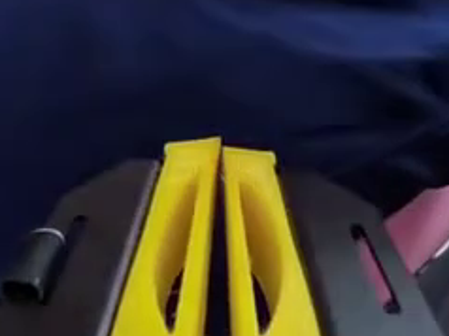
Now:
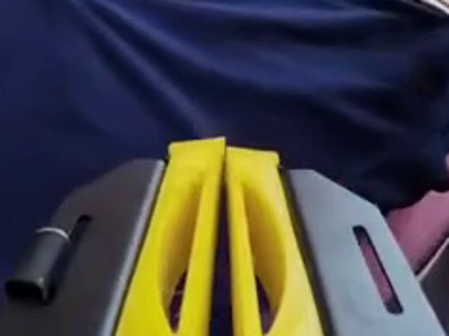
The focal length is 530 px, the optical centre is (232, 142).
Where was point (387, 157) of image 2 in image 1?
[424, 132]
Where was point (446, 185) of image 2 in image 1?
out of view
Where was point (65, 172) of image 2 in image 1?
[85, 140]
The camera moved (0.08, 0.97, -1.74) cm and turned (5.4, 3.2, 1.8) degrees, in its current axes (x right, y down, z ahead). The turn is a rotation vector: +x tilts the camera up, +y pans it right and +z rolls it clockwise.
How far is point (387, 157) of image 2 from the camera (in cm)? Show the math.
Same point in image 1: (424, 132)
Lens distortion: too large to triangulate
Depth ~ 31.5 cm
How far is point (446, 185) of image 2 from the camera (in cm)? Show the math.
Same point in image 1: out of view, so can't triangulate
Depth ~ 31.4 cm
